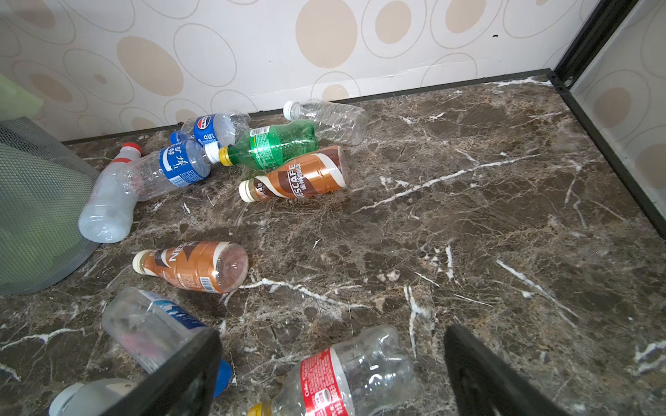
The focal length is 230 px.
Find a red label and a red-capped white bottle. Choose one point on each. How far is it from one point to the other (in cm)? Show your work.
Red label: at (322, 397), depth ≈ 19.8 cm
Red-capped white bottle: at (107, 214), depth ≈ 33.2 cm
Offset in the image plane ≈ 34.3 cm
Depth offset = 33.2 - 19.8 = 13.4 cm
Total distance = sqrt(offset in the image plane^2 + depth offset^2) = sqrt(34.3^2 + 13.4^2) = 36.8 cm
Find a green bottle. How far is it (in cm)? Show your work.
Position in the image: (267, 146)
Opposite edges: (219, 157), (316, 137)
Size in the image = sqrt((316 - 219)^2 + (157 - 137)^2) = 99 px
True size ≈ 15.8 cm
Depth = focal length * true size / size in the image = 230 * 15.8 / 99 = 36.7 cm
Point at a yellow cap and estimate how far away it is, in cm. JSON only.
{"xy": [225, 161], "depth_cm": 37.3}
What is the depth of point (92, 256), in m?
0.380
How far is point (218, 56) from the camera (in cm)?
42.6
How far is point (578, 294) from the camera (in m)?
0.252
